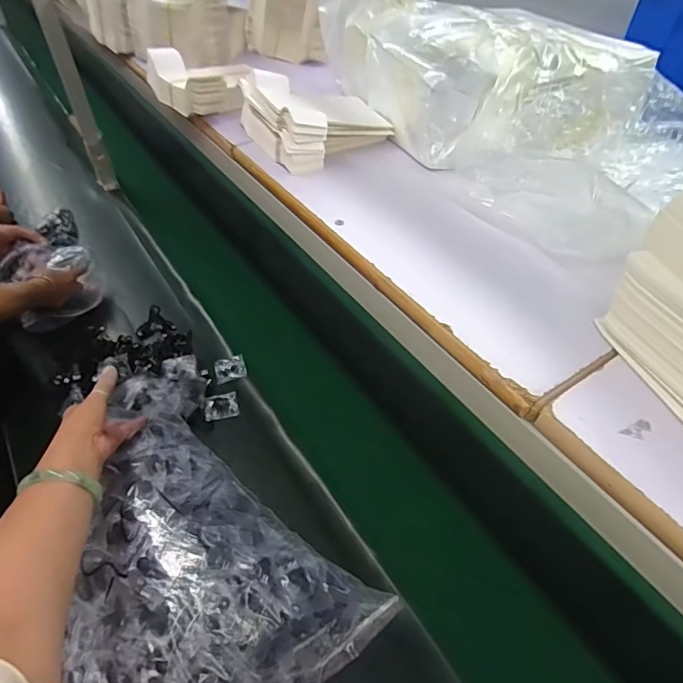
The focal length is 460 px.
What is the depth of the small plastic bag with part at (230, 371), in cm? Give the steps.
Endpoints: (214, 374), (246, 366)
True size ~ 6.1 cm
Apparent size = sqrt((246 - 214)**2 + (374 - 366)**2) = 33 px
Depth = focal length * true size / apparent size = 460 * 6.1 / 33 = 85.0 cm
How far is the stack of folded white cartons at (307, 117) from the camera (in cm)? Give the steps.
Endpoints: (240, 86), (394, 134)
True size ~ 17.1 cm
Apparent size = sqrt((394 - 240)**2 + (134 - 86)**2) = 161 px
Depth = focal length * true size / apparent size = 460 * 17.1 / 161 = 48.9 cm
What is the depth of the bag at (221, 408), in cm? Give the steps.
Endpoints: (203, 412), (238, 404)
True size ~ 6.2 cm
Apparent size = sqrt((238 - 203)**2 + (412 - 404)**2) = 36 px
Depth = focal length * true size / apparent size = 460 * 6.2 / 36 = 79.2 cm
